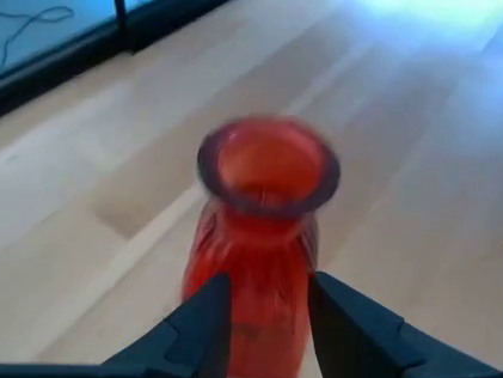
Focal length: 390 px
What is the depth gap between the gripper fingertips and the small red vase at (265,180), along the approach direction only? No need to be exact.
2 cm
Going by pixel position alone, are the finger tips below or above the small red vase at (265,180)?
Below
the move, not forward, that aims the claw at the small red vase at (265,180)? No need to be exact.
Left 0 cm, up 3 cm
